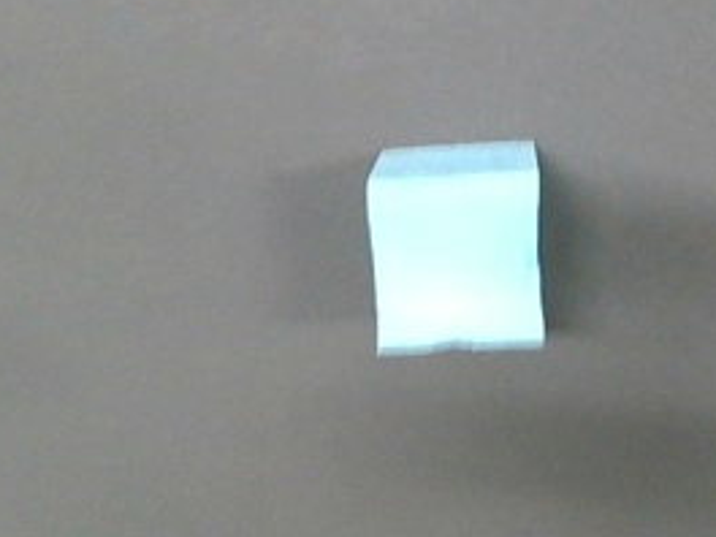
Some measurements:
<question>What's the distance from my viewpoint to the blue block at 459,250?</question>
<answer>377 millimeters</answer>
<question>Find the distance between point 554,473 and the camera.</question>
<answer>434 millimeters</answer>
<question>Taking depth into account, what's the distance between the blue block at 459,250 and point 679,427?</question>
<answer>127 millimeters</answer>
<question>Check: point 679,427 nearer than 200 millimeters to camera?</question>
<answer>Nope</answer>
